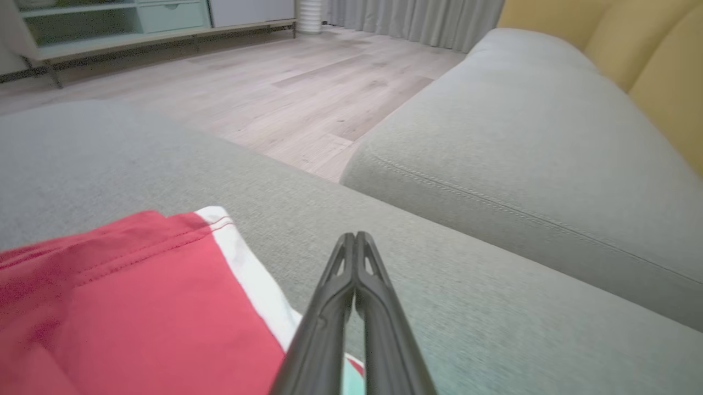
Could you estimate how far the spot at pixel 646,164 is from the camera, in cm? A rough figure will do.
Depth: 39 centimetres.
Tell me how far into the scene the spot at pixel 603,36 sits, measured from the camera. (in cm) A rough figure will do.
The spot at pixel 603,36 sits about 143 centimetres away.
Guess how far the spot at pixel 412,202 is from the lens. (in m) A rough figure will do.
0.37 metres or so.
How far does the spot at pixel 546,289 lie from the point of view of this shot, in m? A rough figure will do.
Estimated at 0.19 metres.
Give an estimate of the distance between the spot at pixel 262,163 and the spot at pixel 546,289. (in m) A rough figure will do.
It comes to 0.28 metres.
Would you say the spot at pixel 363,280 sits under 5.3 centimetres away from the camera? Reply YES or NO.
NO
